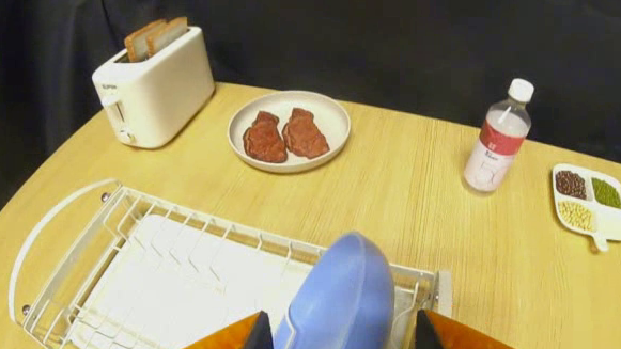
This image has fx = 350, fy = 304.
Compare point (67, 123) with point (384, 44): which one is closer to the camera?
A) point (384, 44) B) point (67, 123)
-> A)
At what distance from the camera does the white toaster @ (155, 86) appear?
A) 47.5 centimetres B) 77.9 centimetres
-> A)
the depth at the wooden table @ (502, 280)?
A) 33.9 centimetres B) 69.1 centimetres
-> A)
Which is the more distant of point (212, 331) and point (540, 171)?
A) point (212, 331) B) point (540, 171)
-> B)
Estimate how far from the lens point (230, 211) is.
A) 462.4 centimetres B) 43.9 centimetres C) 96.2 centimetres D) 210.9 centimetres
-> B)
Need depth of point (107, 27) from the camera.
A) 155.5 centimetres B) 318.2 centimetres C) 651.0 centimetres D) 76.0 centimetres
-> D)
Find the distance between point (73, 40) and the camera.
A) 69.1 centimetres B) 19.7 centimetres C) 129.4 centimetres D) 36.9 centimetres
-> A)
